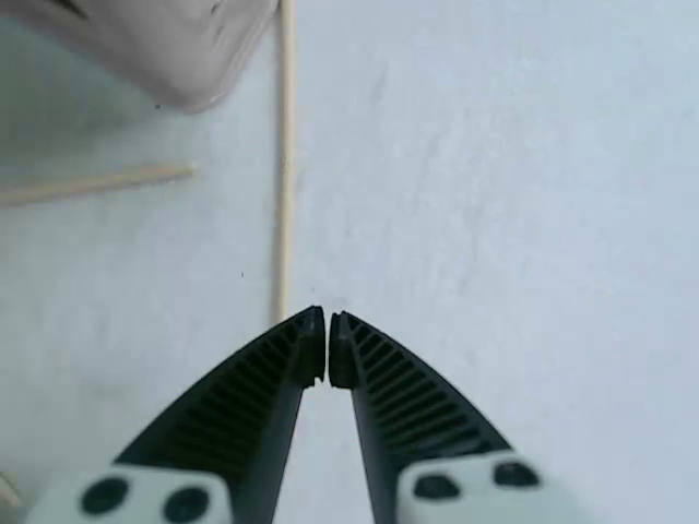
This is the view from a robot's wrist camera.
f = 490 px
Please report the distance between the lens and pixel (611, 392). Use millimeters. 250 mm
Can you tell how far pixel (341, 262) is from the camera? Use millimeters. 221 mm
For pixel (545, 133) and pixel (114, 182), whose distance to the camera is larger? Pixel (545, 133)
